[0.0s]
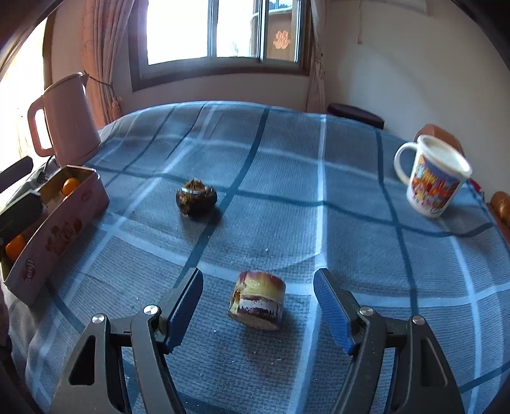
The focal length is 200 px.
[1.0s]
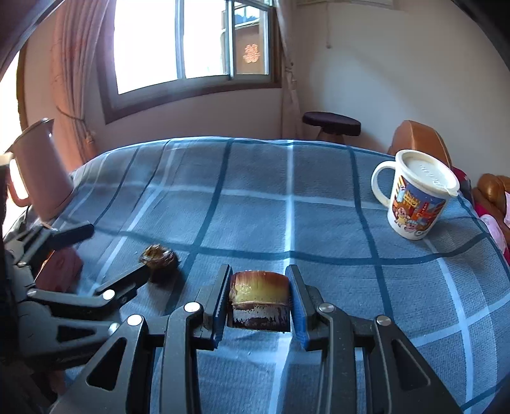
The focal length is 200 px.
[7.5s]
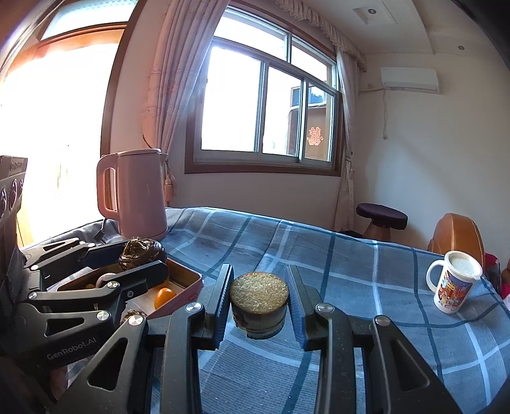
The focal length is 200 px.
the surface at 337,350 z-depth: 5.1 cm
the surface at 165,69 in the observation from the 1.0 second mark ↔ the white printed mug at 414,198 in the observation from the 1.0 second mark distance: 154.6 cm
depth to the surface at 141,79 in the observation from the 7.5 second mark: 77.5 cm
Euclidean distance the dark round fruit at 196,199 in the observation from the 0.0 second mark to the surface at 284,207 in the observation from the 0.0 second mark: 9.2 cm
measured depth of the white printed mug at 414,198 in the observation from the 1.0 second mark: 17.1 cm
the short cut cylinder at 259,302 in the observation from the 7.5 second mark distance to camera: 9.4 cm
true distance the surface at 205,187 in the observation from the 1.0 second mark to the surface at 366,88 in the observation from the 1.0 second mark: 224.1 cm
